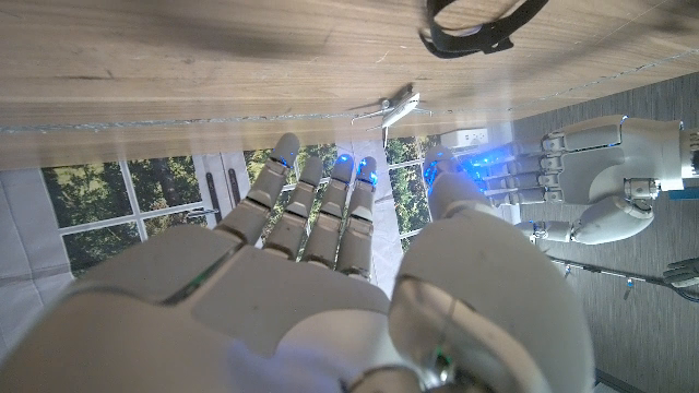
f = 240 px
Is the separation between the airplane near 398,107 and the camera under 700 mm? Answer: Yes
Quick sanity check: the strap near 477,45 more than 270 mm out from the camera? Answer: No
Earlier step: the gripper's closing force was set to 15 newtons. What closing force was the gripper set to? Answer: 15 newtons
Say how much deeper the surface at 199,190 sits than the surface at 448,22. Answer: ~355 mm
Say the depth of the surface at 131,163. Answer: ~475 mm
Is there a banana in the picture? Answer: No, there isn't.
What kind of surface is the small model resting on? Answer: A wooden tabletop
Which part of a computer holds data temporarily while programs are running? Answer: The RAM
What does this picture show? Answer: Robotic hands with blue lights on the fingers are near a wooden surface that has a small model airplane and a black strap-like loop on it.
